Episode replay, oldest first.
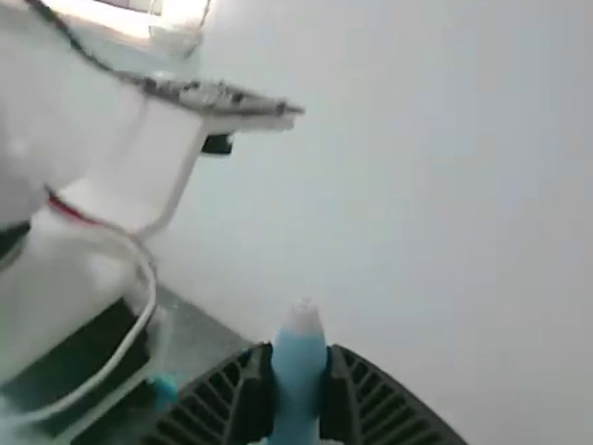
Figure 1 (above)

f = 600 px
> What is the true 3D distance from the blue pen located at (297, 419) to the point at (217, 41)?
19.0 inches
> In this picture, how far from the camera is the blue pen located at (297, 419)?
4.9 inches
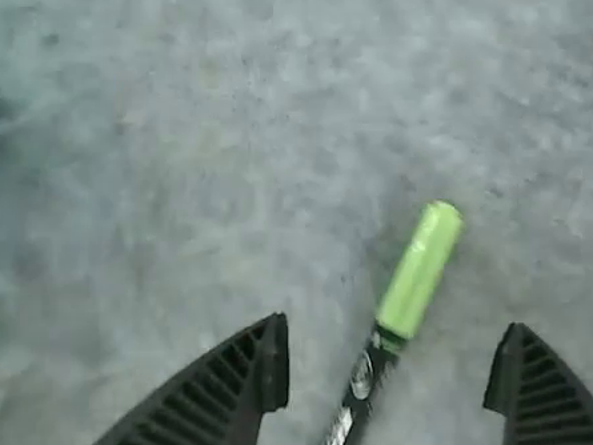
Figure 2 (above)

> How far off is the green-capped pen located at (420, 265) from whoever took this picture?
6.9 inches
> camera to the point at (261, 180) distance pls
7.3 inches
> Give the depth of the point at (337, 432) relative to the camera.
7.1 inches
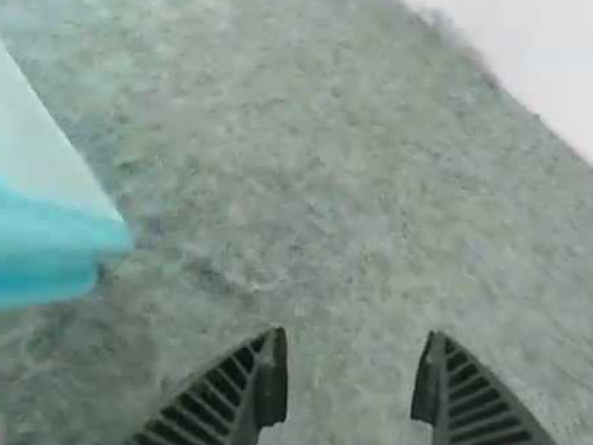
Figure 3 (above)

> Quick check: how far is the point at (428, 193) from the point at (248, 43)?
4.8 inches
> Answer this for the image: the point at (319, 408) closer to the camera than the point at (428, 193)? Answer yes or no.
yes
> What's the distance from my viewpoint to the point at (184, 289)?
9.4 inches
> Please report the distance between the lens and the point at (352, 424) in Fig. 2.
7.1 inches
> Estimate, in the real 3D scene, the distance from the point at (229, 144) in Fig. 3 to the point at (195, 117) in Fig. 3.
0.8 inches
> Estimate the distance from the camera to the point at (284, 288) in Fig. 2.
7.2 inches
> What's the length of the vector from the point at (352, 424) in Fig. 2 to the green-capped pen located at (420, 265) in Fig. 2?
2.1 inches
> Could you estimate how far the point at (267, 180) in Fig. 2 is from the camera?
7.3 inches
